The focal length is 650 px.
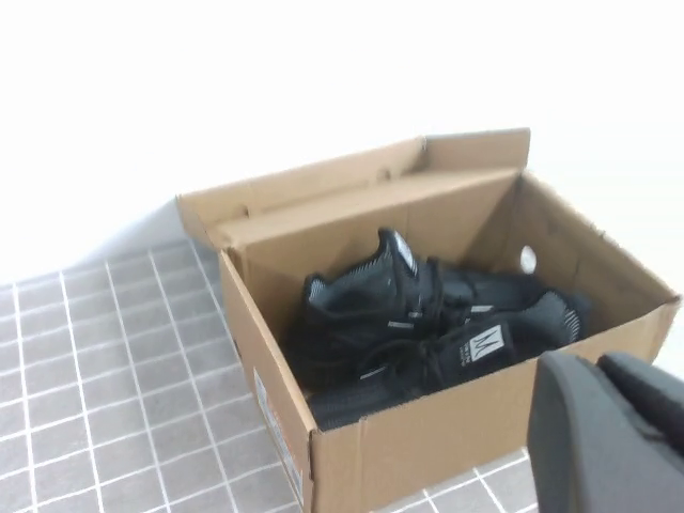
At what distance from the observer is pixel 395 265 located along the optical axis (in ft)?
1.942

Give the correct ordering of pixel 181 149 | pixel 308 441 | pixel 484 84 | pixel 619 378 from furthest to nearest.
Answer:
pixel 484 84 > pixel 181 149 > pixel 308 441 > pixel 619 378

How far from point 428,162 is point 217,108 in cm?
29.6

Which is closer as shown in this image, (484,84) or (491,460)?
(491,460)

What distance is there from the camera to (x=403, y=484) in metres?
0.507

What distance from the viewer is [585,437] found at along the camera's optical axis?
8.0 cm

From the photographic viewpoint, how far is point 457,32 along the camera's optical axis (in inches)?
29.76

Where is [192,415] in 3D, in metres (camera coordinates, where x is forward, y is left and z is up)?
(0.593, 0.133, -0.132)

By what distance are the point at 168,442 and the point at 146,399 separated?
58 millimetres

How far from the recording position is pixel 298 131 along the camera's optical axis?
751 millimetres

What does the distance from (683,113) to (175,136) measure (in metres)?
0.781

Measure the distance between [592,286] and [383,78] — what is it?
13.15 inches

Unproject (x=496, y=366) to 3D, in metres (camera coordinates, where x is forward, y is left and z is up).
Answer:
(0.508, -0.123, -0.075)

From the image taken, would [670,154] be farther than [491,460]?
Yes

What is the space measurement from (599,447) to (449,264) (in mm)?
617

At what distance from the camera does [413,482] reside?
0.511 meters

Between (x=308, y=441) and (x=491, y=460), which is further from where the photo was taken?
(x=491, y=460)

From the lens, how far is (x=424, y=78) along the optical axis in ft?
2.551

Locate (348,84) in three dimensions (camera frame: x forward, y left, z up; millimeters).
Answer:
(737, -12, 211)

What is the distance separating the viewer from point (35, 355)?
65.3 centimetres

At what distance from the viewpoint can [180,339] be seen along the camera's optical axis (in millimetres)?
668

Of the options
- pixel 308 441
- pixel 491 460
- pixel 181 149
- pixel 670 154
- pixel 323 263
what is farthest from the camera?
pixel 670 154

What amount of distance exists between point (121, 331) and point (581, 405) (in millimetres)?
645
